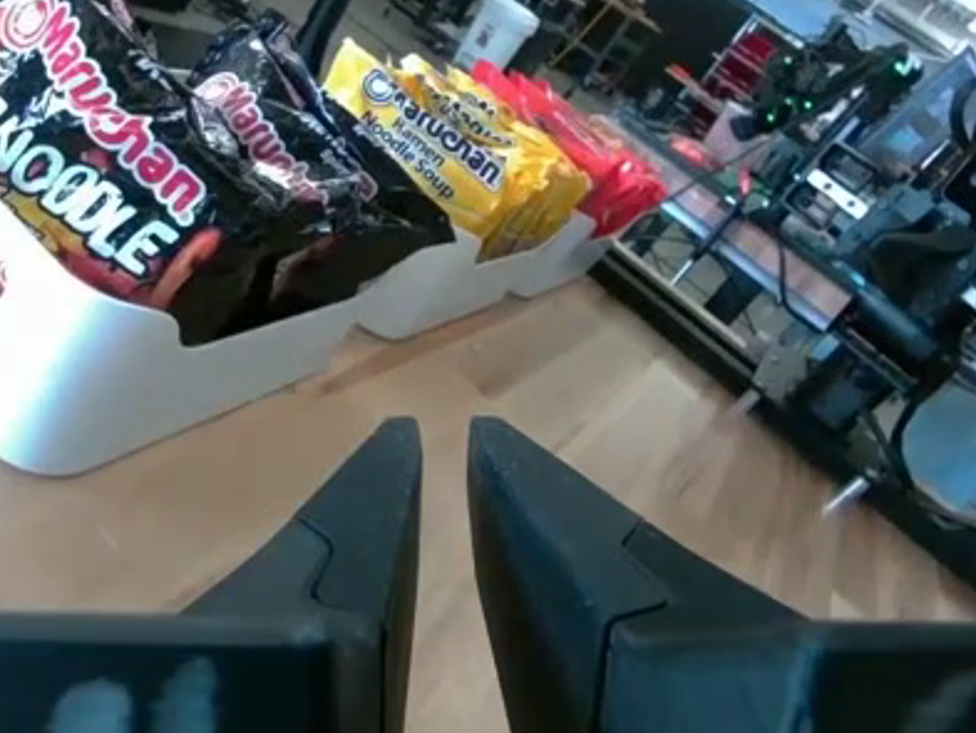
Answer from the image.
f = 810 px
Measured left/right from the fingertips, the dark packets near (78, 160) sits 10 cm to the left.
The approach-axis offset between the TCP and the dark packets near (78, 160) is 14 cm.
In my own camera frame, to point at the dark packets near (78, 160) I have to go up.
